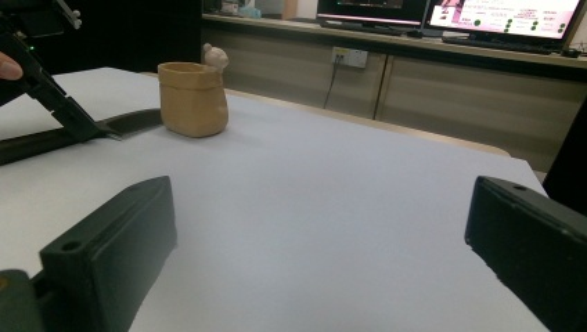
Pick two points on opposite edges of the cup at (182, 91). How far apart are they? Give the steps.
Physical span ≈ 7.6 cm
Edge pixels: (159, 91), (224, 91)
Apparent span = 224 - 159 = 65 px
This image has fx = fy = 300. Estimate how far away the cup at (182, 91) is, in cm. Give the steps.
Depth = focal length · physical span / apparent span = 300 · 7.6 / 65 = 35.1 cm
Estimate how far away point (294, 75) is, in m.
1.568
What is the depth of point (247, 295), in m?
0.178
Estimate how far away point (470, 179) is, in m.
0.333
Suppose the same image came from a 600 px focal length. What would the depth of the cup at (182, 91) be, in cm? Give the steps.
Depth = focal length · physical span / apparent span = 600 · 7.6 / 65 = 70.2 cm
